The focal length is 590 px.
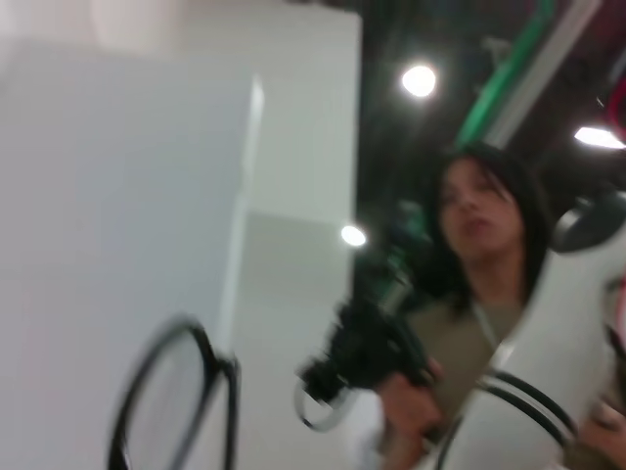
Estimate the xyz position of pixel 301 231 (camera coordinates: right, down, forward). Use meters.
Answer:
(-0.015, -0.020, 1.921)

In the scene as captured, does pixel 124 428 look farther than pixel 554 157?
No

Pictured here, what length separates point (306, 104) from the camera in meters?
2.155

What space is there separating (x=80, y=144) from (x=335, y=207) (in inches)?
47.55

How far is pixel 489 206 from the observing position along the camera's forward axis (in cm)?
104.4

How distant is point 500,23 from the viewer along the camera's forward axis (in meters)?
3.069

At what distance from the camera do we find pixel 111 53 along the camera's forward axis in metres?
0.933

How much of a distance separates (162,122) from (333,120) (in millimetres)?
1314

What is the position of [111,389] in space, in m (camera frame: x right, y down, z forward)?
(-0.232, 0.181, 0.716)

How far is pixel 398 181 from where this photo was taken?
4228 mm

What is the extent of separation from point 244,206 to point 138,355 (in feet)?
0.840

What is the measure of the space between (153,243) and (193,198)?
8.7 centimetres

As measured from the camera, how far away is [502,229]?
40.86 inches

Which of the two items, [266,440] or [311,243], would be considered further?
[311,243]

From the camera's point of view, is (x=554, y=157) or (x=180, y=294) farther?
(x=554, y=157)

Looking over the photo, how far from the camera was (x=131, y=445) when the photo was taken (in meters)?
0.692

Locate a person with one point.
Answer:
(480, 255)

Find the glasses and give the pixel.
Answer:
(232, 411)

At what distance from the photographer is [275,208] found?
6.386 feet
